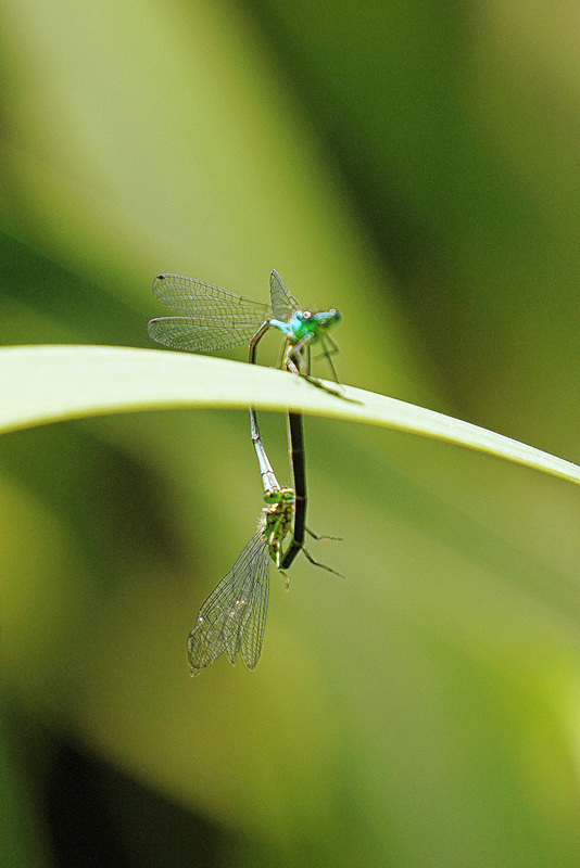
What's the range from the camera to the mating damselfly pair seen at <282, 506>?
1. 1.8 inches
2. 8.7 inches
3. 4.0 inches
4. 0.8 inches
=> 3
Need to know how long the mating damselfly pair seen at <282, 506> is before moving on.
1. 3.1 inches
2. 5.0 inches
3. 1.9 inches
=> 3
